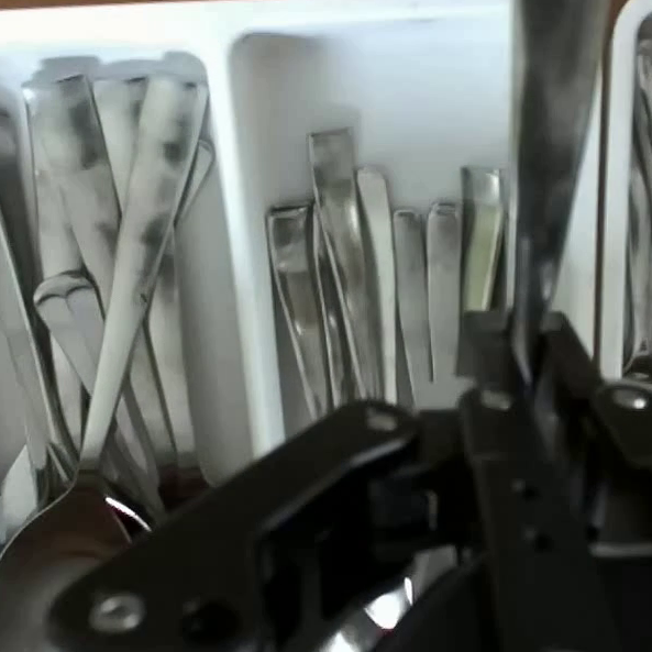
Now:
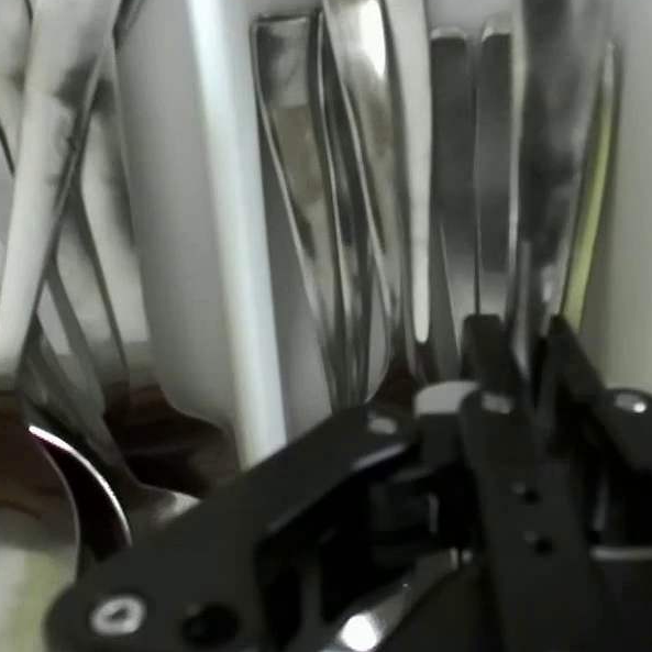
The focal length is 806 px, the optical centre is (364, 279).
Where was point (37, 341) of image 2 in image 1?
[114, 434]
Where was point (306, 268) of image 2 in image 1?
[305, 381]
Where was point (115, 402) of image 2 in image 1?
[167, 479]
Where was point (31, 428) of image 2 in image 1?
[106, 499]
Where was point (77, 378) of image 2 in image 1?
[141, 461]
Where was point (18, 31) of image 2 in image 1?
[112, 222]
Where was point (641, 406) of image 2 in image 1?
on the gripper
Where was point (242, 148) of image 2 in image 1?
[260, 298]
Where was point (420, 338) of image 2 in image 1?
hidden
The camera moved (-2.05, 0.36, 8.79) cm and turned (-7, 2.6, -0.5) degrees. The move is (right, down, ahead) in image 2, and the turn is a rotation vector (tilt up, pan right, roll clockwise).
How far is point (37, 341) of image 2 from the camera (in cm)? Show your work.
In image 1: (114, 434)
Lens distortion: small
Without the rotation = (114, 434) rotated by (7, -2.6, 0.5) degrees = (77, 333)
Shift in x = 77 - 37 = 40 px
Pixels from centre = 77 - 364 = -287 px
Depth = (focal length × move right - pixels from centre × move ahead) / shift = (806 × (-2.05) - (-287) × 8.79) / 40 = (-1652.3 - (-2522.73)) / 40 = 870.43 / 40 = 21.8 cm
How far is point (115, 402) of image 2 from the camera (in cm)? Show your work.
In image 1: (167, 479)
Lens distortion: small
Without the rotation = (167, 479) rotated by (7, -2.6, 0.5) degrees = (131, 377)
Shift in y = 377 - 402 = -25 px
Pixels from centre = 377 - 279 = 98 px
Depth = (focal length × move down - pixels from centre × move ahead) / shift = (806 × 0.36 - 98 × 8.79) / (-25) = (290.16 - 861.42) / (-25) = -571.26 / (-25) = 22.9 cm
